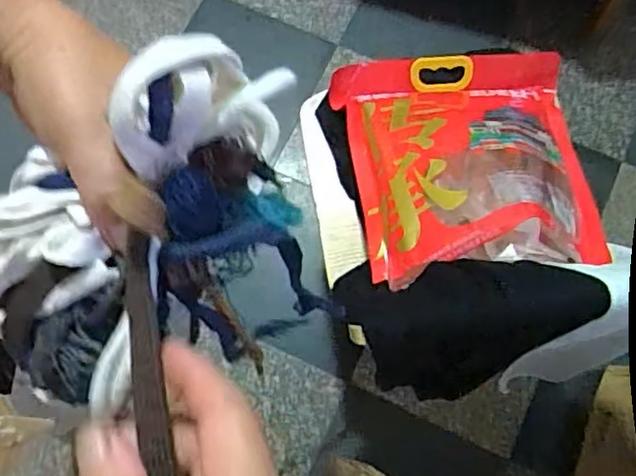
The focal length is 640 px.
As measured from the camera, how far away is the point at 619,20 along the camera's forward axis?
1230 millimetres

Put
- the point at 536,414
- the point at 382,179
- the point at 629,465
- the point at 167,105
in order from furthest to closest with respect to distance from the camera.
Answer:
1. the point at 536,414
2. the point at 629,465
3. the point at 382,179
4. the point at 167,105

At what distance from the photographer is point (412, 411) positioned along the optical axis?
111.9cm

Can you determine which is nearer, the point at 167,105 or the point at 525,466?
the point at 167,105

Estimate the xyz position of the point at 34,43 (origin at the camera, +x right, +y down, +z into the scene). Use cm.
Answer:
(-11.2, -7.7, 25.3)

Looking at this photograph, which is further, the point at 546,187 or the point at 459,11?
the point at 459,11

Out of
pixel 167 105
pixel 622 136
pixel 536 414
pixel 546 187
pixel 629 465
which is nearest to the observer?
pixel 167 105

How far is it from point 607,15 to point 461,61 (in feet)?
1.889

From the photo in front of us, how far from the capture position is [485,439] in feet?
3.598

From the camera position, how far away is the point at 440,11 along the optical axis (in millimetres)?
1322

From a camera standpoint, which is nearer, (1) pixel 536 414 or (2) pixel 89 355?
(2) pixel 89 355

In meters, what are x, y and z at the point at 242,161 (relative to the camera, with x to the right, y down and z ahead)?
(-0.028, -0.029, 0.241)

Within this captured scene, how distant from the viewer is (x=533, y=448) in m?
1.087

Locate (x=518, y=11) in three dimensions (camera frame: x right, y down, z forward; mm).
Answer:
(399, -452, 1274)

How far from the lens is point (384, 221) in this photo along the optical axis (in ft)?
2.194

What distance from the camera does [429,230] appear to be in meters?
0.620

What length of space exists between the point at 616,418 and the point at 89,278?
3.202 ft

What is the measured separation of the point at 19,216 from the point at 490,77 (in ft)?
2.309

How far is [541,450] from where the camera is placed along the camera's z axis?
1082mm

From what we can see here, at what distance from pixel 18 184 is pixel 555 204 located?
0.490 meters

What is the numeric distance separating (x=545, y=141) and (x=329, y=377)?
594mm

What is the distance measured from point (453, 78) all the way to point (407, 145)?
0.191 meters

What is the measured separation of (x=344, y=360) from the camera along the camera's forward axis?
112.2 cm
